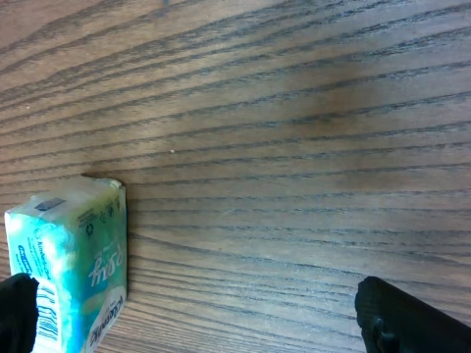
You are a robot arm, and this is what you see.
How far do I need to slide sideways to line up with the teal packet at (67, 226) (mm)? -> left 50 mm
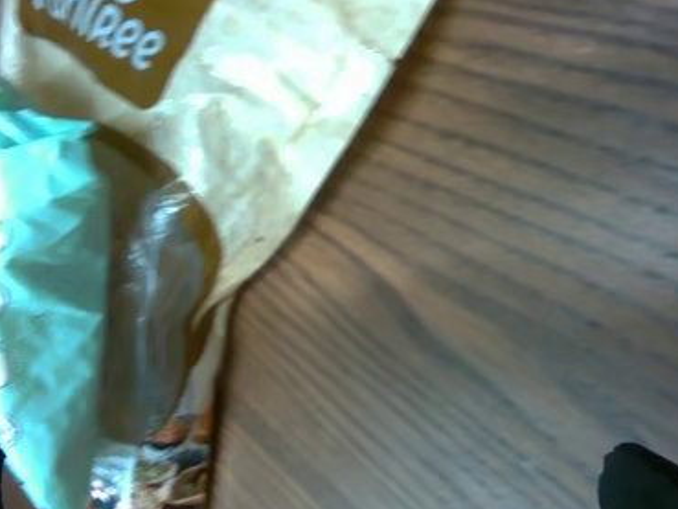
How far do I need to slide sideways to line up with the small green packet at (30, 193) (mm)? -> left 59 mm
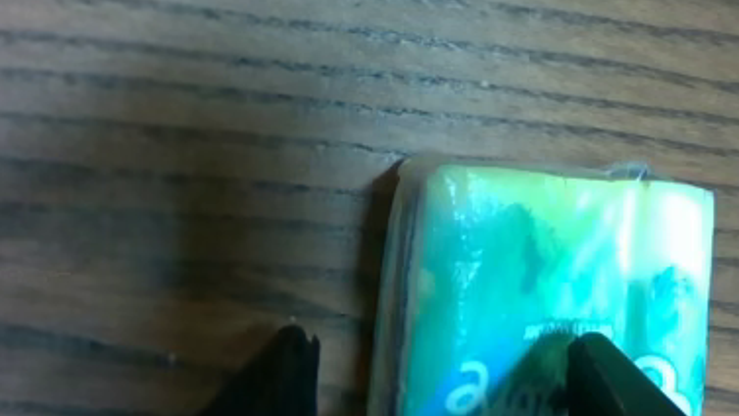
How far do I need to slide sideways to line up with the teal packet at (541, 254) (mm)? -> right 12 mm
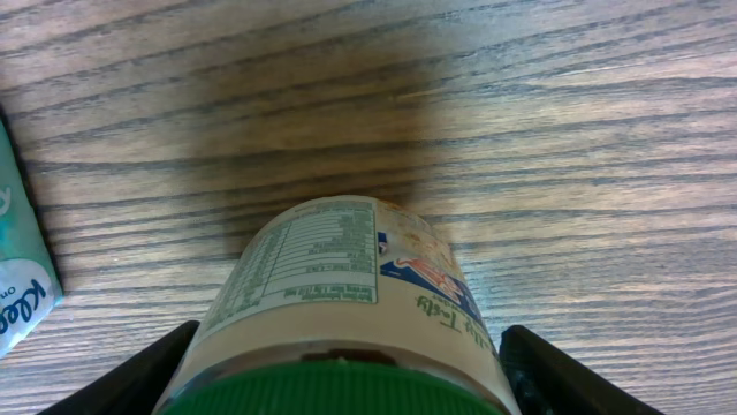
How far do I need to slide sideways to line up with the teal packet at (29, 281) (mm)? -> left 92 mm
